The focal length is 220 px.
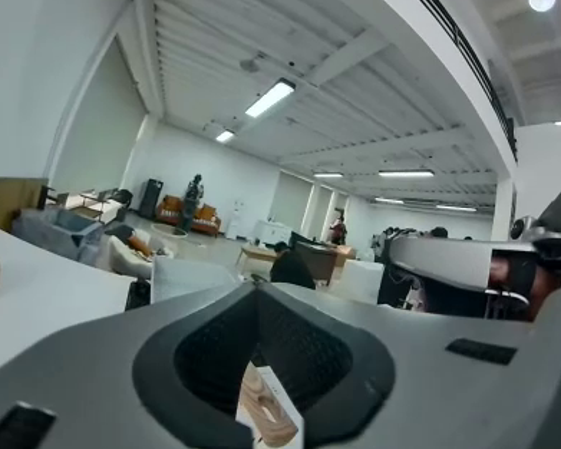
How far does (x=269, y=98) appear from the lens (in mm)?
2227

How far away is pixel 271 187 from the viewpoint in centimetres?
624.3

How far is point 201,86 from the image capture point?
2.89 metres

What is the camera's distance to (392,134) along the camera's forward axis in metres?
3.00

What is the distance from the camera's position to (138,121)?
3.67 metres

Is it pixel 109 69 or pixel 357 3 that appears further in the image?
pixel 109 69

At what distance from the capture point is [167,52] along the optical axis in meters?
2.06

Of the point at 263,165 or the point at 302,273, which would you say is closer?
the point at 302,273

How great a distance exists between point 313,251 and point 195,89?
12.172ft

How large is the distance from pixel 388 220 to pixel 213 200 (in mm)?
5417

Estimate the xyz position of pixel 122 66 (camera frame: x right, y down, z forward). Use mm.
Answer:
(-2030, -1918, 1845)

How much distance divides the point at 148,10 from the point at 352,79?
229.0cm

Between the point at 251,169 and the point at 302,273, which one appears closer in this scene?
the point at 302,273

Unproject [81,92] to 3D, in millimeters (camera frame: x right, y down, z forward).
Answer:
(-1563, -938, 1064)

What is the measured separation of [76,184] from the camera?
2.00m

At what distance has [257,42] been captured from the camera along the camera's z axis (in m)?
1.67

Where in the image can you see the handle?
(264,409)

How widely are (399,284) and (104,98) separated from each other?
425.3 centimetres
